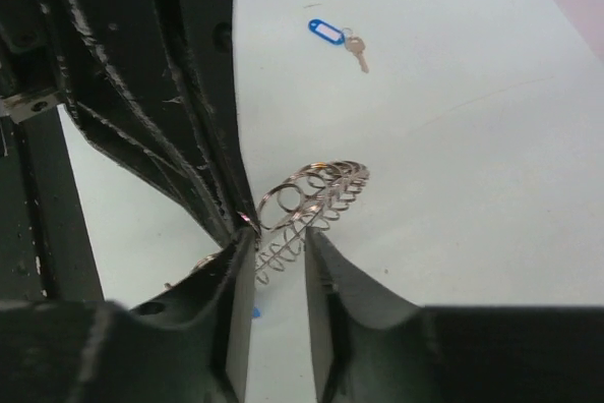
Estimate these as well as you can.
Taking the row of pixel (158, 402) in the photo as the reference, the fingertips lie above it.
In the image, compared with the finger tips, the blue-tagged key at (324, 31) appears higher.
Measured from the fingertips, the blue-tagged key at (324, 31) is 39.8 cm away.
